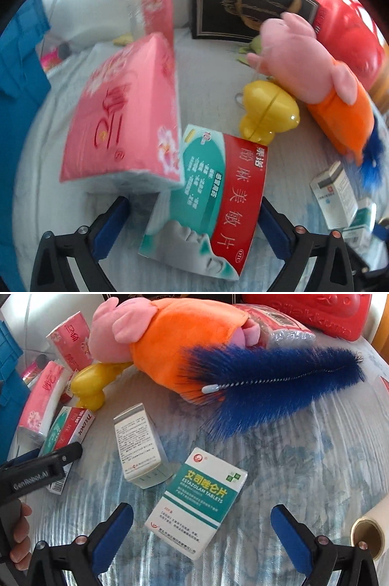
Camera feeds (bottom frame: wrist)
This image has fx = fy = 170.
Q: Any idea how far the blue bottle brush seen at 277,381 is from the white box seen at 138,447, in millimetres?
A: About 124 millimetres apart.
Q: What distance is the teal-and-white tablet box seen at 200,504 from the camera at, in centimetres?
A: About 8.9 centimetres from the camera.
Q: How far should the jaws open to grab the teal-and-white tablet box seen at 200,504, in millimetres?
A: About 37 millimetres across.
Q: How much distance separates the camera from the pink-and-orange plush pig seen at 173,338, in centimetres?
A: I'd say 10.3 centimetres.
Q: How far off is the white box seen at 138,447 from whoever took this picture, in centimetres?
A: It's about 11.5 centimetres away.
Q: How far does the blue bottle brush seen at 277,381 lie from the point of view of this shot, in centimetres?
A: It's roughly 12.1 centimetres from the lens.
